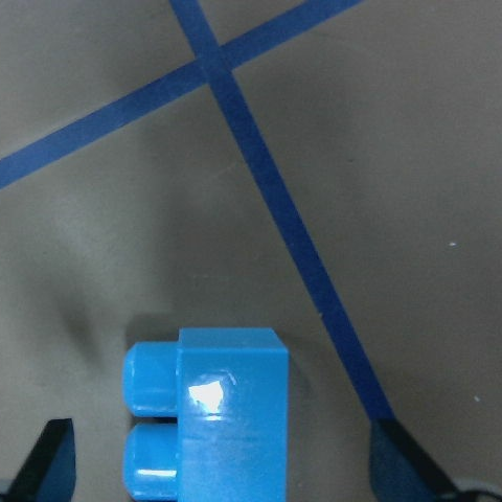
[request] Please tell me the depth of the blue block at <223, 452> as seen from the camera.
[reply] About 15.2 centimetres
[request] I'm trying to aim at the blue block at <223, 452> — tell me the sideways and up/down shift.
[reply] 0.1 centimetres to the left, then 0.4 centimetres down
